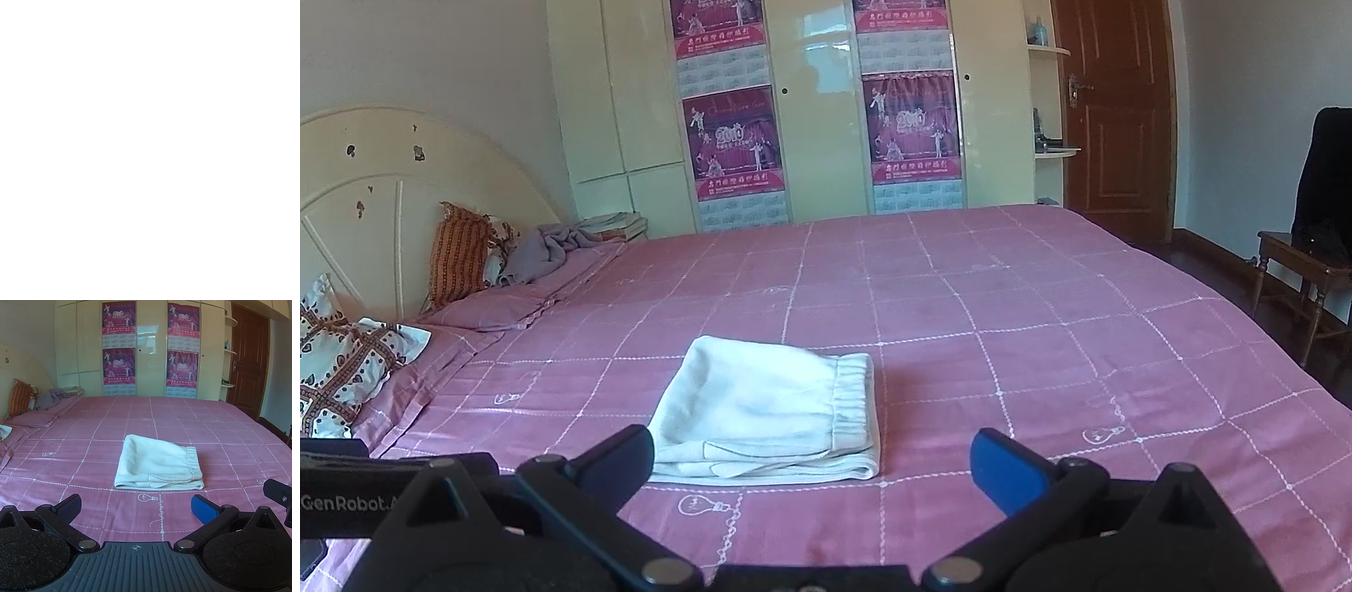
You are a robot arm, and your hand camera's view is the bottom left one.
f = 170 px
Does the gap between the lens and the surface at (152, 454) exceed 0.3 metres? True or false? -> True
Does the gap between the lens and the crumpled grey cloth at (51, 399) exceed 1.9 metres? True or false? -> False
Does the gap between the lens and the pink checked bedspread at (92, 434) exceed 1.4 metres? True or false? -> False
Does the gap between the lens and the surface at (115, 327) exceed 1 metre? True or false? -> True
